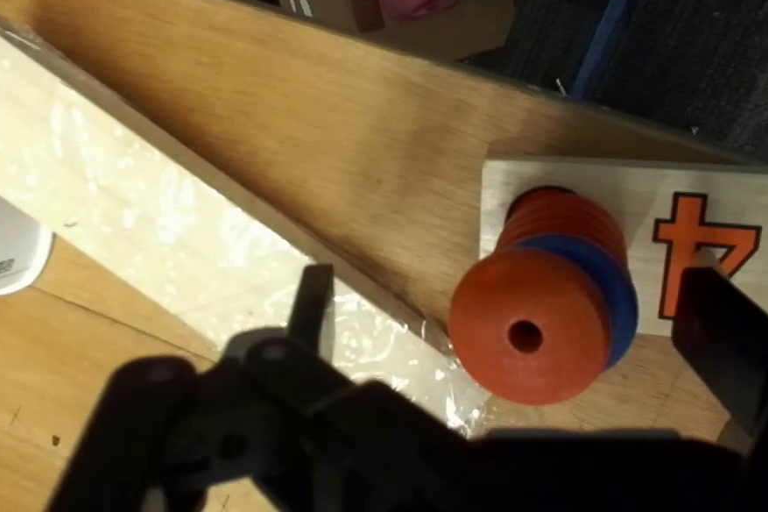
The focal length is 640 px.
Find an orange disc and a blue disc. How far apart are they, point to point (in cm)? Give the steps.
Orange disc: at (492, 337), depth: about 14.6 cm
Blue disc: at (622, 310), depth: about 15.2 cm
Gap across the image: about 3.2 cm
Depth gap = 15.2 - 14.6 = 0.6 cm
Distance = sqrt(gap across the image^2 + depth gap^2) = sqrt(3.2^2 + 0.6^2) = 3.3 cm
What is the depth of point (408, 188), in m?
0.221
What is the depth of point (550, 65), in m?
1.011
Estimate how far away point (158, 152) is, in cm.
21.1
